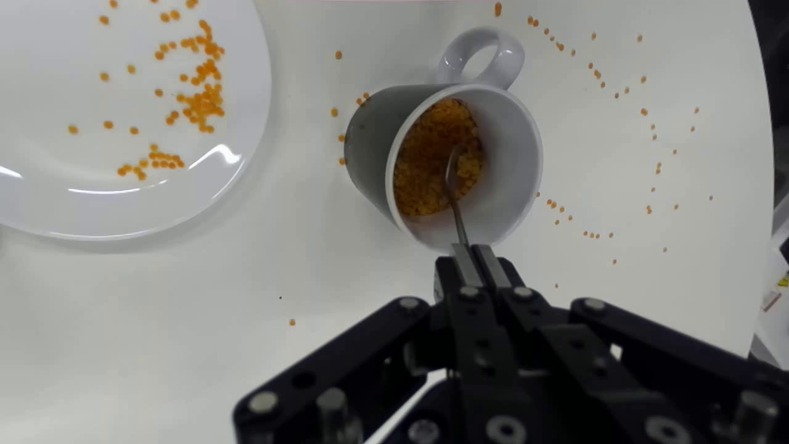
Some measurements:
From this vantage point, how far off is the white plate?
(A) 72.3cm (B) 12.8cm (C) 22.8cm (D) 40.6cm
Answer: C
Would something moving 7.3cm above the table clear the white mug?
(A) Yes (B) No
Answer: B
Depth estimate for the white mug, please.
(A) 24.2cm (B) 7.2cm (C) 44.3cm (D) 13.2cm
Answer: A
